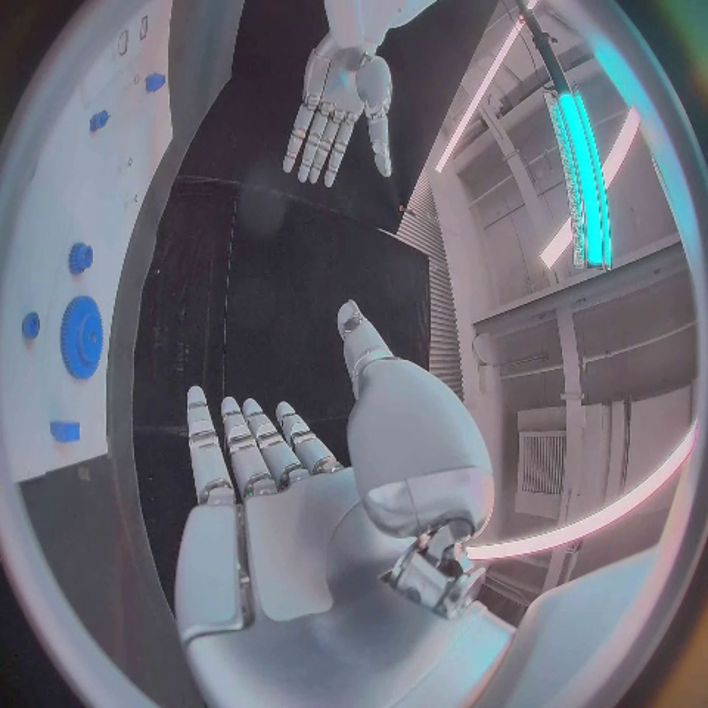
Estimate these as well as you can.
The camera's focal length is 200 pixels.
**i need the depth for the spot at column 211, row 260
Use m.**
0.589

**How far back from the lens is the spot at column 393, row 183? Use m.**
0.864

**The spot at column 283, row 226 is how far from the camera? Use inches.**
27.9

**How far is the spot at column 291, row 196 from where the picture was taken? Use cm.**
71.7

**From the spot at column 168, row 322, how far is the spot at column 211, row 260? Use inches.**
9.1

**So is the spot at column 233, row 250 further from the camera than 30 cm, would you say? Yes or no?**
Yes.

